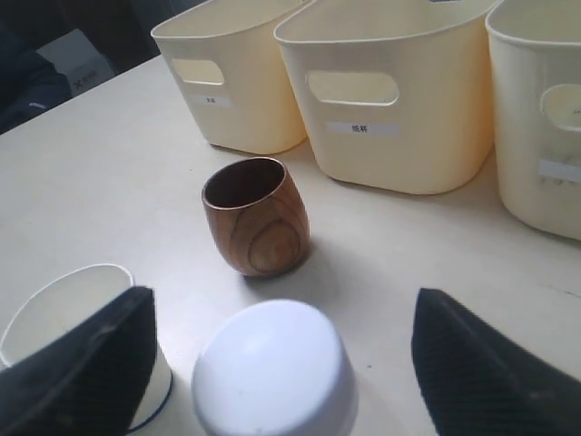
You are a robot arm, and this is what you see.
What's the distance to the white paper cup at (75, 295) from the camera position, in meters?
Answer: 0.28 m
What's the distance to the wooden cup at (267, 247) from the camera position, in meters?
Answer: 0.32 m
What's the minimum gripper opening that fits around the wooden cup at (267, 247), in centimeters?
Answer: 7 cm
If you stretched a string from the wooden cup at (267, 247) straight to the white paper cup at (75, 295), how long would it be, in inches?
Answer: 5 in
